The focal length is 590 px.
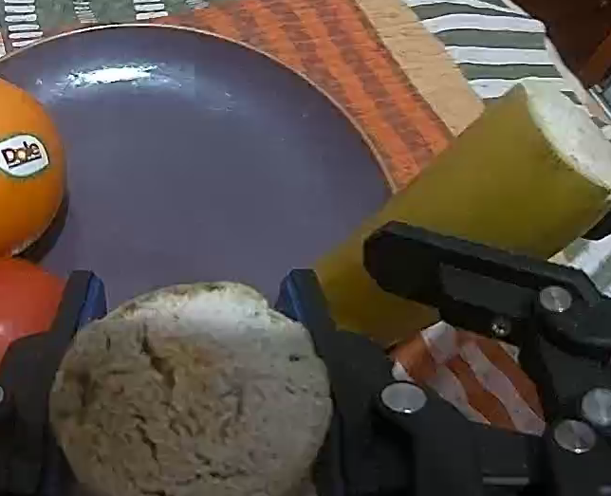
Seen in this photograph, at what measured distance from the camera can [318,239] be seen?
0.746ft

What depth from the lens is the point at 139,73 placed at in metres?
0.23

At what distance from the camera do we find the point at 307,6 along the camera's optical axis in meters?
0.30

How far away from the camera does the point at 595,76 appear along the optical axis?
1.21 meters

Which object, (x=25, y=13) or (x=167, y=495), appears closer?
(x=167, y=495)

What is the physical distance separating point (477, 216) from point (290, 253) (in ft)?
0.35

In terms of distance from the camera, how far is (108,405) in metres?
0.08

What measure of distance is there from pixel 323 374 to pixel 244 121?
0.16 metres

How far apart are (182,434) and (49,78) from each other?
7.30 inches

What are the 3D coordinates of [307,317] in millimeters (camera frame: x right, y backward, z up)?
(1, -109, -13)

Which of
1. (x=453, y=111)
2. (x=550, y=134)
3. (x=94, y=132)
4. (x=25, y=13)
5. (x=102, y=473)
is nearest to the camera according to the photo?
(x=102, y=473)

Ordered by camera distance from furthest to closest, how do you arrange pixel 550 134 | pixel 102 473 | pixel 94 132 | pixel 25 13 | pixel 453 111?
1. pixel 453 111
2. pixel 25 13
3. pixel 94 132
4. pixel 550 134
5. pixel 102 473

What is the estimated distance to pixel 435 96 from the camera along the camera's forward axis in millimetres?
293

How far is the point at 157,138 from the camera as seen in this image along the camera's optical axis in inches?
8.84

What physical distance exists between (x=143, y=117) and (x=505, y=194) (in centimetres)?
15.7

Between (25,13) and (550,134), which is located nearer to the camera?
(550,134)

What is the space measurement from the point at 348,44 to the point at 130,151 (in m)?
0.14

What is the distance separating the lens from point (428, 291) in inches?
5.11

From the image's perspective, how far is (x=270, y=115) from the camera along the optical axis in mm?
235

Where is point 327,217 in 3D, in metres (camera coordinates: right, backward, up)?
(0.009, -0.230, 0.012)

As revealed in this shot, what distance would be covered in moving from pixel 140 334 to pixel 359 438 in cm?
3.5

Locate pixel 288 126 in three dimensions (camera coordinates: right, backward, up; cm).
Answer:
(-0.6, -23.5, 4.9)

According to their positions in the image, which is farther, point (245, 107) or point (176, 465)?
point (245, 107)
